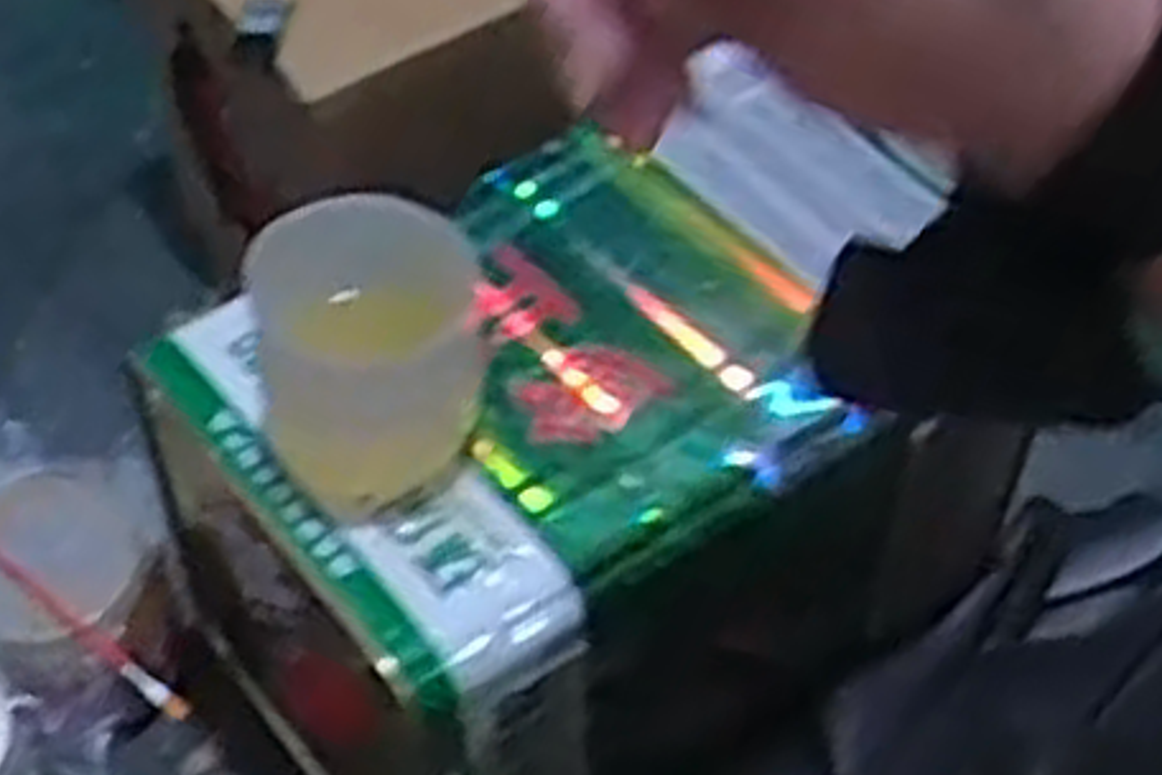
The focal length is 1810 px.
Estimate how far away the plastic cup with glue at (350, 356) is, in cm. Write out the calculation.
Edges: (365, 191), (365, 519)
True span ≈ 13.4 cm
Span in pixels = 519 - 191 = 328 px
Distance from the camera = focal length * true span / span in pixels = 1810 * 13.4 / 328 = 73.9 cm
